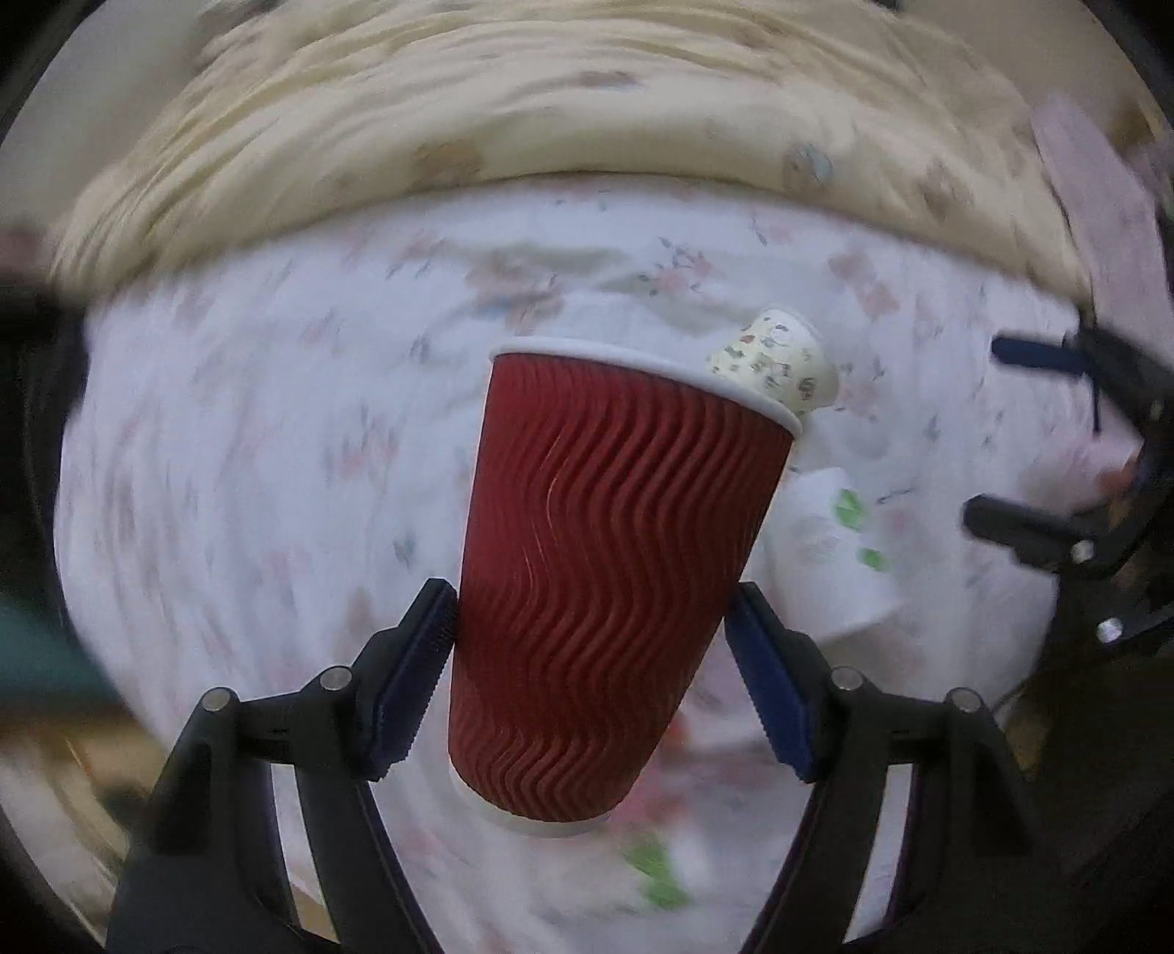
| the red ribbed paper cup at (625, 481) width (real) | 6.1cm |
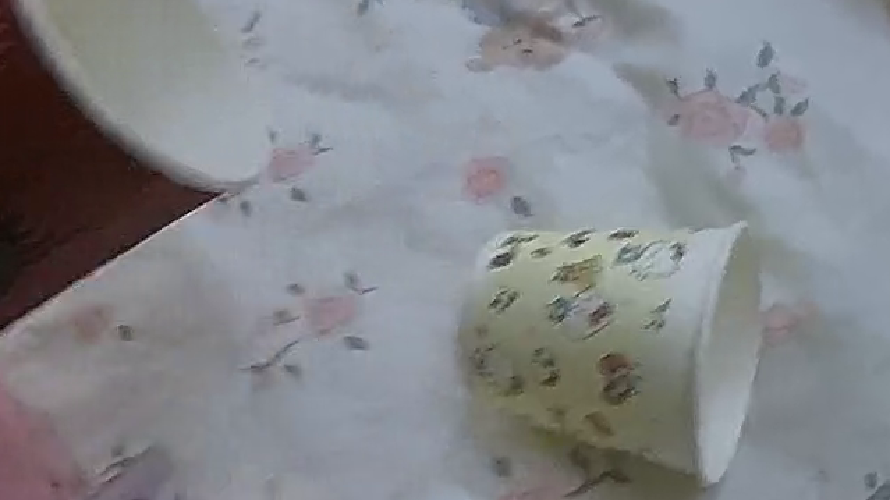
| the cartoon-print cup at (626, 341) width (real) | 5.6cm |
